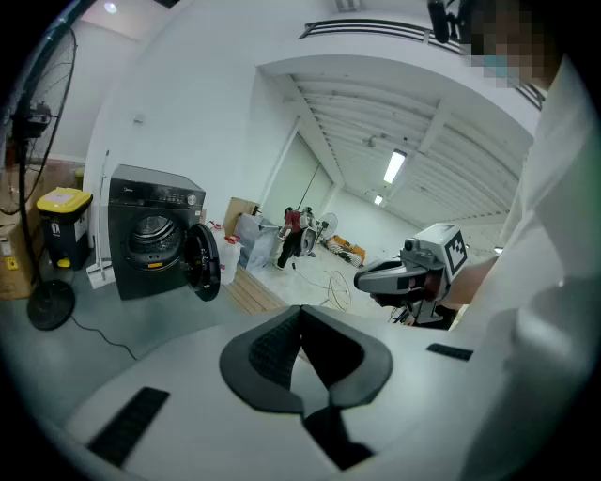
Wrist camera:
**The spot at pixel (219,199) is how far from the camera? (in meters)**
1.71

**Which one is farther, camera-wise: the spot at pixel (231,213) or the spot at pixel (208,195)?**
spot at pixel (231,213)

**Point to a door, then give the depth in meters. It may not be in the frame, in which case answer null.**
(204,264), 0.64 meters

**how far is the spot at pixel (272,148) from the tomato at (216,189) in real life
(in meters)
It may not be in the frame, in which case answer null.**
null

